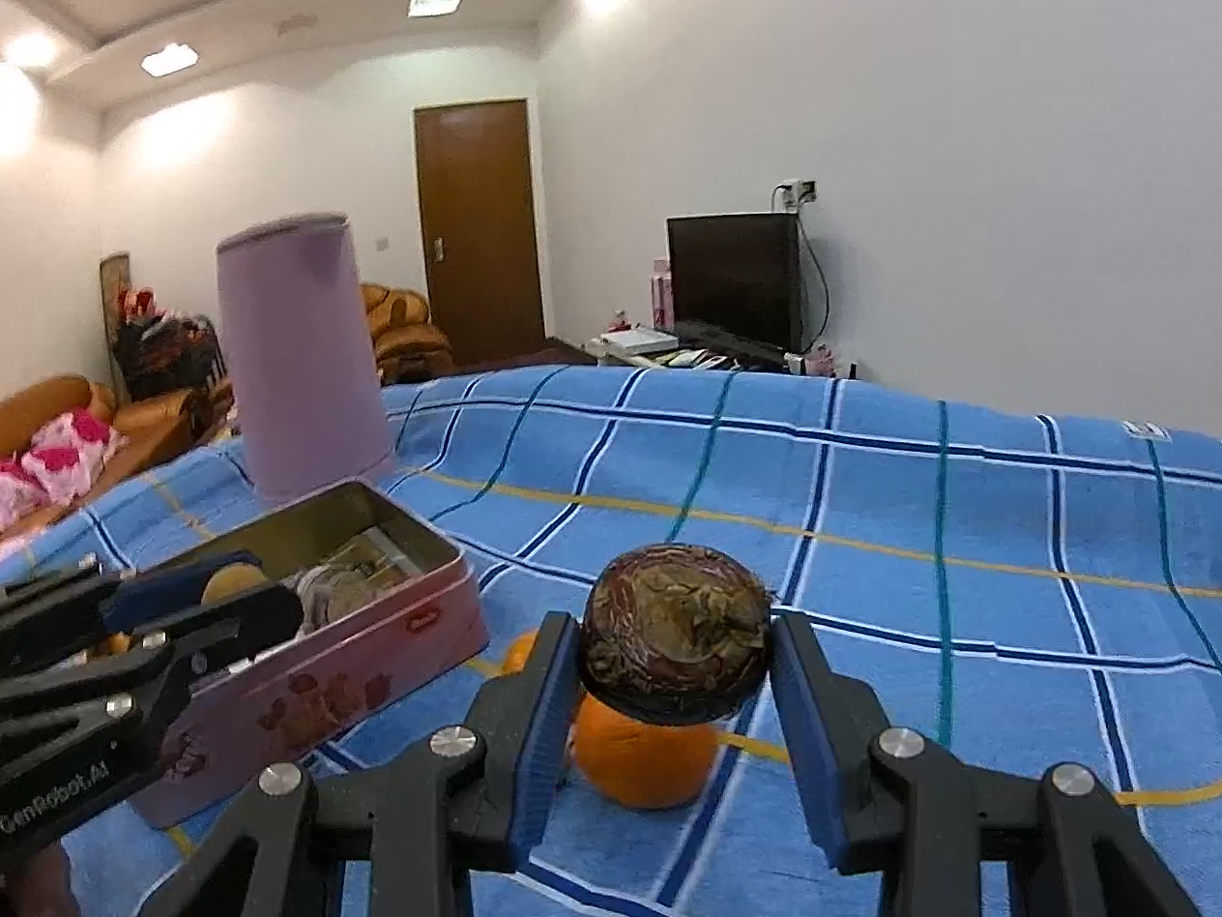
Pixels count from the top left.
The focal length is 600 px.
is the dark brown wrinkled fruit seen at x=677, y=619 more than 1.8 cm across
(Y/N)
Y
I'm trying to figure out the layout here. Is the dark brown wrinkled fruit seen at x=677, y=619 on the left or the right of the blue checked cloth seen at x=1069, y=632 in the photo?
Left
If the dark brown wrinkled fruit seen at x=677, y=619 stays put, does the blue checked cloth seen at x=1069, y=632 need a nudge closer to the camera or farther from the camera to meet it?
Closer
If the robot picked up the blue checked cloth seen at x=1069, y=632, which horizontal direction would it need to carry it to reach the large orange seen at x=634, y=763?
Left
If someone slid the dark brown wrinkled fruit seen at x=677, y=619 over to the large orange seen at x=634, y=763, would it travel up or down in the frame?
Down
